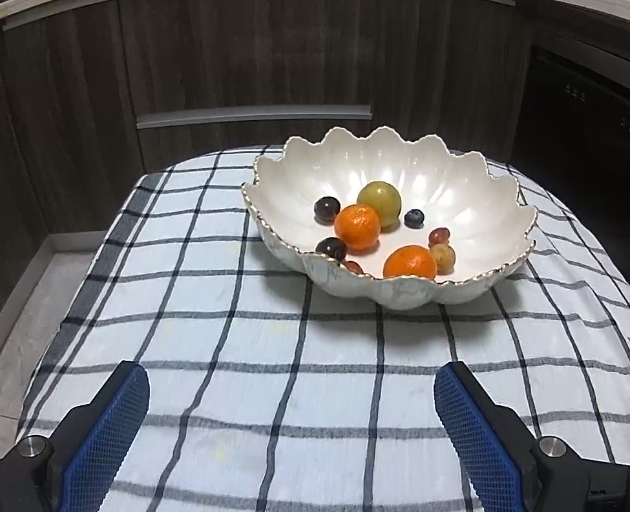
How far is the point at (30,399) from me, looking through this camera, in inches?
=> about 8.8 in
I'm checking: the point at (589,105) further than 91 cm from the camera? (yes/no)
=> no
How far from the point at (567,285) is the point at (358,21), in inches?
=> about 28.2 in
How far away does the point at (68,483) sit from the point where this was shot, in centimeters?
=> about 5.7 cm
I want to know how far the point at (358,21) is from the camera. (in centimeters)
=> about 77.6 cm
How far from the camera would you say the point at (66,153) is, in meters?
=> about 0.889 m
